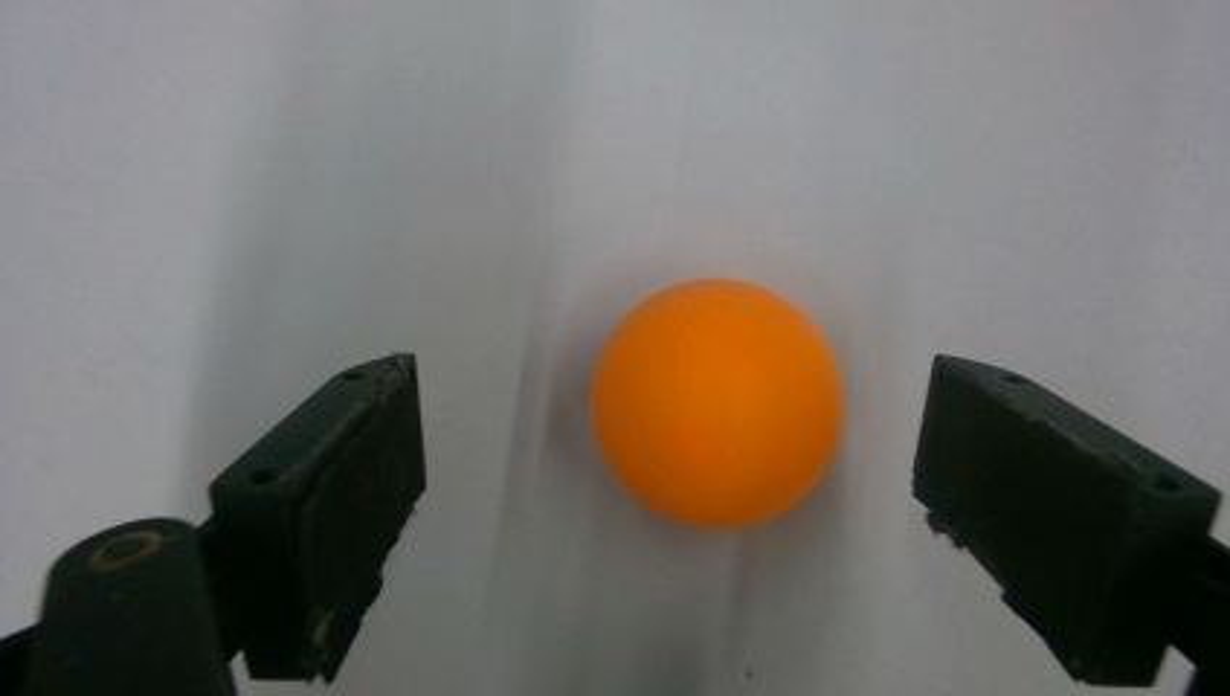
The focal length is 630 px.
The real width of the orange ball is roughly 1.5 inches.
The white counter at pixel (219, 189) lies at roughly 5.6 inches from the camera.
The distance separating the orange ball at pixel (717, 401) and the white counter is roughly 5.0 inches.
